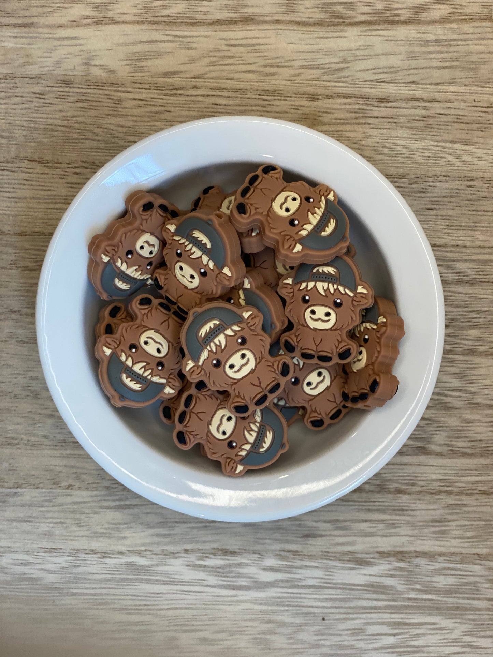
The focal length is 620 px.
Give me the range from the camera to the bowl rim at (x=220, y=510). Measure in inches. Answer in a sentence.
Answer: Along the camera's viewing axis, the bowl rim at (x=220, y=510) is 6.4 in out.
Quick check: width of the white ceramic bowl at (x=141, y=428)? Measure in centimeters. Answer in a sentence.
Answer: From the image, the width of the white ceramic bowl at (x=141, y=428) is estimated at 10.8 cm.
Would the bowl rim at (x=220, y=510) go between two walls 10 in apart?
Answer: Yes
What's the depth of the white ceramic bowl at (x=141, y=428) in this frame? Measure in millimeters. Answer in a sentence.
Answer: Seen from the camera, the white ceramic bowl at (x=141, y=428) lies at a depth of 174 mm.
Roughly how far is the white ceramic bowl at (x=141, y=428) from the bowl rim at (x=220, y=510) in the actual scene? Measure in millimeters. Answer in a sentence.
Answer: Measured point to point, the white ceramic bowl at (x=141, y=428) and the bowl rim at (x=220, y=510) are 32 mm apart.
